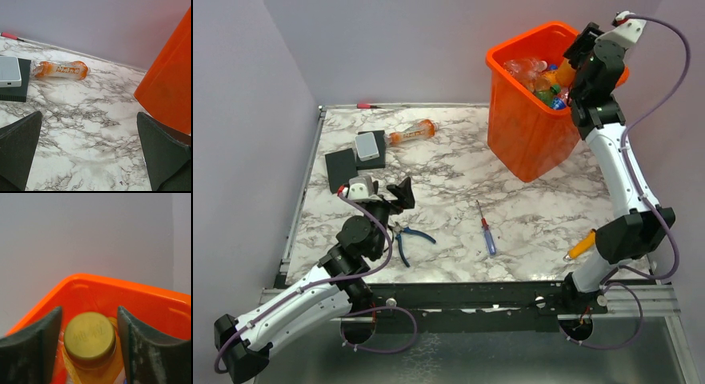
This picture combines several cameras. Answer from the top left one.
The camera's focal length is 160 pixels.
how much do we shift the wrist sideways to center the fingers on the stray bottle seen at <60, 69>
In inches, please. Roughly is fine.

4 inches to the left.

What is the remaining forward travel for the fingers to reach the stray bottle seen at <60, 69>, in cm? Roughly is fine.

29 centimetres.

